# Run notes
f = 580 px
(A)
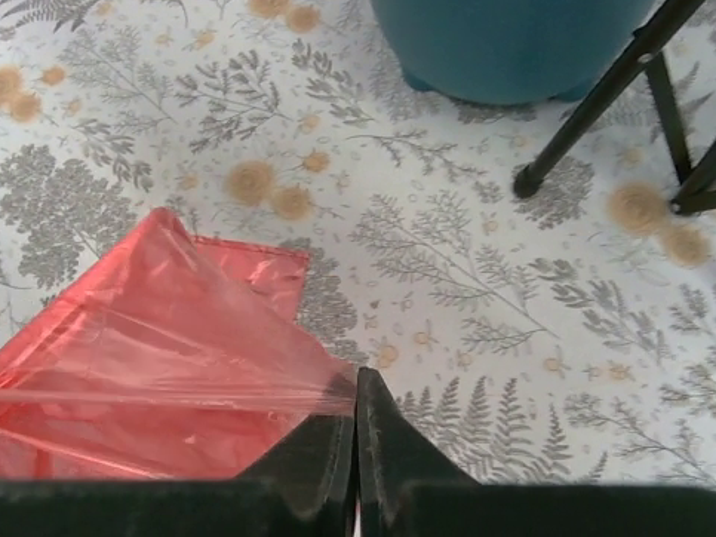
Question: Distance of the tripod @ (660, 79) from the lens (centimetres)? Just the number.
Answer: 30.3

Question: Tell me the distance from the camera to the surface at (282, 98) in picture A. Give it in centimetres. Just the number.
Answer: 49.3

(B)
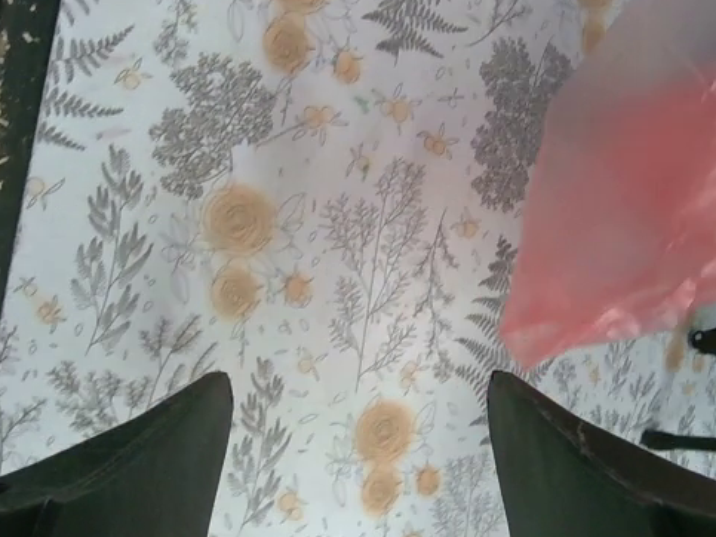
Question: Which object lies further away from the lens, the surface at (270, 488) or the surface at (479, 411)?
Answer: surface at (479, 411)

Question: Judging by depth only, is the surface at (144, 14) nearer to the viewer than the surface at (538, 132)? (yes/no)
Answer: yes

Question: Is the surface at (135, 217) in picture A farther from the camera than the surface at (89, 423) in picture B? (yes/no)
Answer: yes

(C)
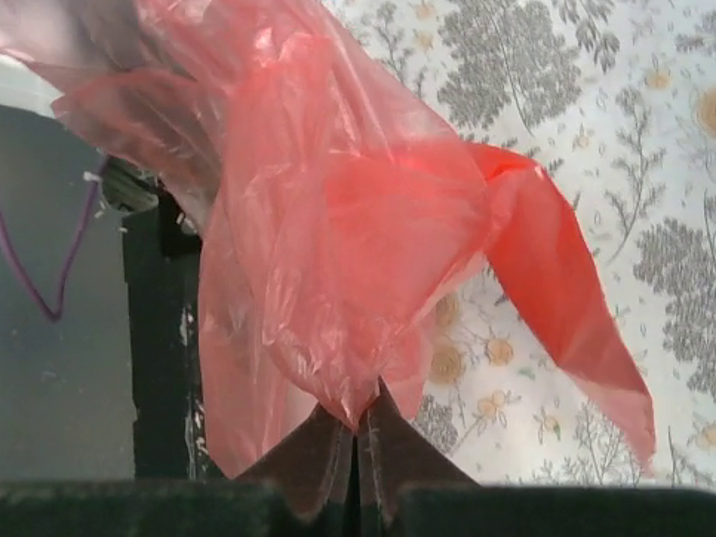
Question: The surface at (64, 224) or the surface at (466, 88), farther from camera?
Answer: surface at (64, 224)

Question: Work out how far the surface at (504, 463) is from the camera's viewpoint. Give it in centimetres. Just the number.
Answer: 36.9

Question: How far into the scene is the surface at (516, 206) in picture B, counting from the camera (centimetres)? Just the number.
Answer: 42.9

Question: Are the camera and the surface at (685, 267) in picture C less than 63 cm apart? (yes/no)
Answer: yes

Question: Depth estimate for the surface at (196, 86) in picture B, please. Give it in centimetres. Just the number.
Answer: 32.6

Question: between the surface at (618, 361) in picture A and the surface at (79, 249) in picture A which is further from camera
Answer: surface at (79, 249) in picture A

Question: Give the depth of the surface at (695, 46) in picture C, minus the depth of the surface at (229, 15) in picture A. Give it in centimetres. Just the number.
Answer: -12.4

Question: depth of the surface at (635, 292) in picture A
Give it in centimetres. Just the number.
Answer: 38.8

